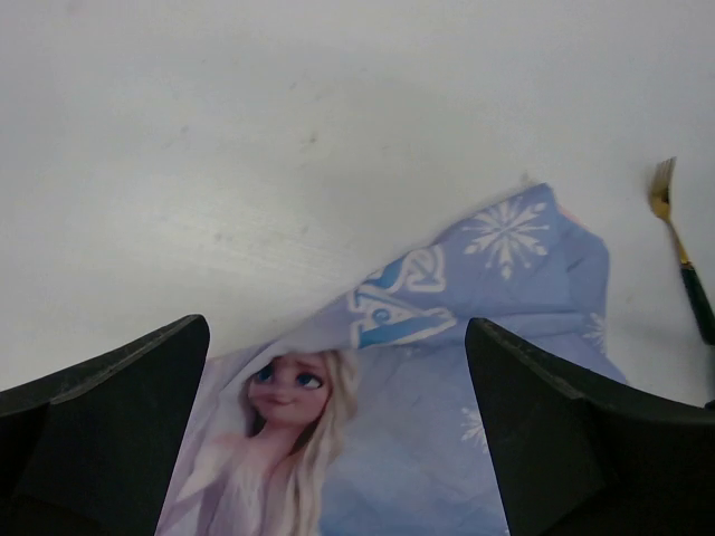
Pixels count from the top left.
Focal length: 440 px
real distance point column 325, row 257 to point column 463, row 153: 147mm
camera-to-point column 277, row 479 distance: 327mm
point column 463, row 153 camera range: 367mm
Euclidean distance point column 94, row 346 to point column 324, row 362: 163mm
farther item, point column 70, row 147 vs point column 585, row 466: point column 70, row 147
